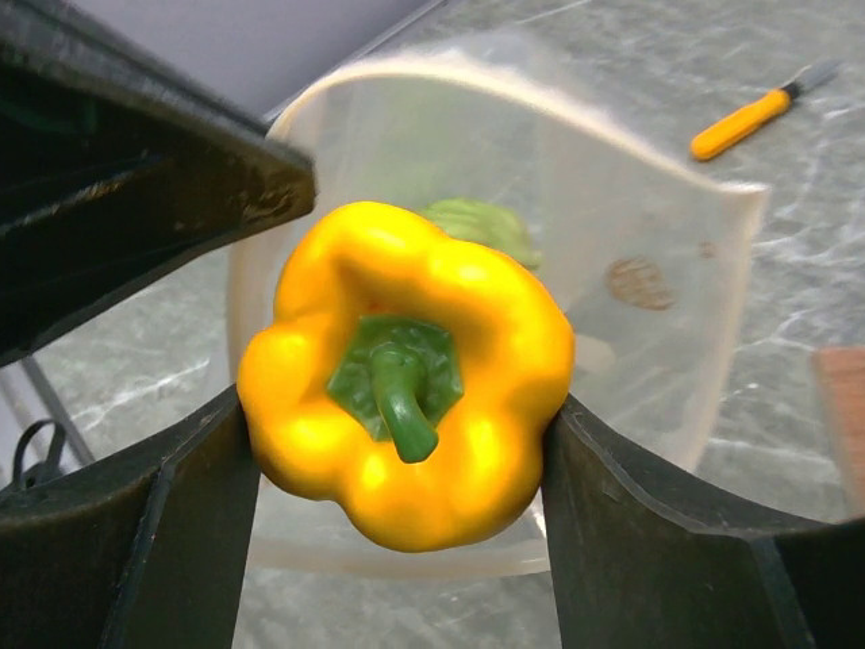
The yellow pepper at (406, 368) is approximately 6.0 cm in width.
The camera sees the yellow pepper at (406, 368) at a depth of 11.9 cm.
